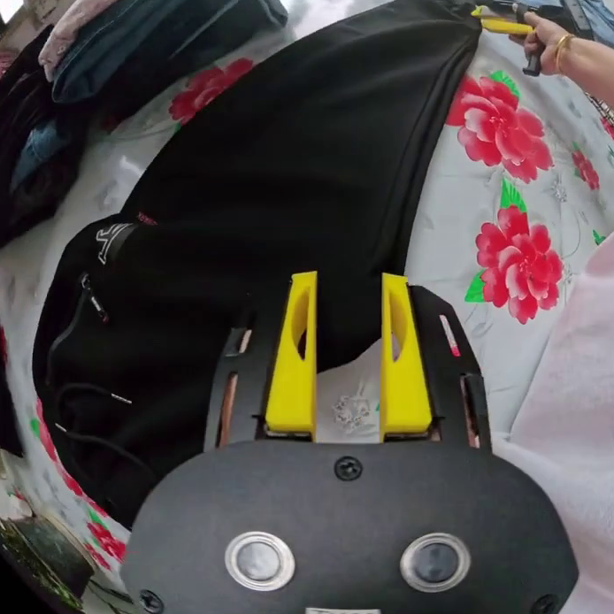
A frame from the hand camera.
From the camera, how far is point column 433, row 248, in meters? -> 0.195 meters
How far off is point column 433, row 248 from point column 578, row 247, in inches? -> 8.6 inches
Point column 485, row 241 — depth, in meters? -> 0.190 meters
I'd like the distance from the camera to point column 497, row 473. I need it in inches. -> 1.6 inches
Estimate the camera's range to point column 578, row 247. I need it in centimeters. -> 17.6 centimeters
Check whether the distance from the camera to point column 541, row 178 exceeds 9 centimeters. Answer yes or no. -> yes
